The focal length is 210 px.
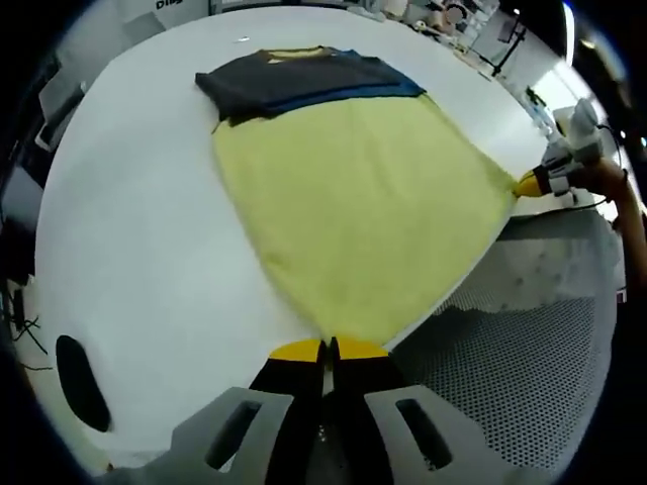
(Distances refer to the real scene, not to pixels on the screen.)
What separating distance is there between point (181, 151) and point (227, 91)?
9.2 cm

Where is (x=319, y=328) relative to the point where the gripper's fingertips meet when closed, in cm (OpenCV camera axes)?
(-0.3, 0.9, 1.7)

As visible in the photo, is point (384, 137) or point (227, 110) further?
point (384, 137)

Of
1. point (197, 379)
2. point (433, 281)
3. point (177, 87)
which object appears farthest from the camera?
point (177, 87)

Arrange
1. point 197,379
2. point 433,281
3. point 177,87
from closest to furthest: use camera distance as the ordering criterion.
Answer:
point 197,379 < point 433,281 < point 177,87

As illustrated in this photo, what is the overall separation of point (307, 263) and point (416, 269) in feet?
0.30

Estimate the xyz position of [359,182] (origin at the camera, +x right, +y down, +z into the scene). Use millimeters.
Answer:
(28, -55, 189)

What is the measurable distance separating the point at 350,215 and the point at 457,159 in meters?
0.20

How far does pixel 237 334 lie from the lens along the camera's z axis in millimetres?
128

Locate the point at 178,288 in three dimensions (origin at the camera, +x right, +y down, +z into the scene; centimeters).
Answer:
(-11.1, 3.4, 12.8)

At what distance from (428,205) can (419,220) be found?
2.5cm

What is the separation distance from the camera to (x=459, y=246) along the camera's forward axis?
194mm

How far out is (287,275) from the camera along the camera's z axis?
0.489 ft

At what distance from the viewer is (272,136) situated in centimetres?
18.7

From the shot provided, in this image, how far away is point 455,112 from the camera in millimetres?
308

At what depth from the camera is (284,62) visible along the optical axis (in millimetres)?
241

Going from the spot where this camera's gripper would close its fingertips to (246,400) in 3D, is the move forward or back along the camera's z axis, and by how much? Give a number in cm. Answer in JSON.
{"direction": "back", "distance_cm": 7.1}

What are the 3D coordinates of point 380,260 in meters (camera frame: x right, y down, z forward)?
(0.042, 0.014, 0.168)

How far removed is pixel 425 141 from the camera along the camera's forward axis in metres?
0.24

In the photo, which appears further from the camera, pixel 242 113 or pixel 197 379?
pixel 242 113

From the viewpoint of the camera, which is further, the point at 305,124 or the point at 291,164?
the point at 305,124

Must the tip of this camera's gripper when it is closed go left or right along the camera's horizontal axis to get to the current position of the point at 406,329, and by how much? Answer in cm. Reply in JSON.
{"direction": "right", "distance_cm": 6.6}

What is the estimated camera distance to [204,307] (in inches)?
5.07

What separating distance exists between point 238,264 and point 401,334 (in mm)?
136

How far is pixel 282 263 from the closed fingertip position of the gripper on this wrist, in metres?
0.05

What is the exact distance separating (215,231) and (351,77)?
28.7 centimetres

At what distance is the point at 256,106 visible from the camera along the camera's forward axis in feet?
0.61
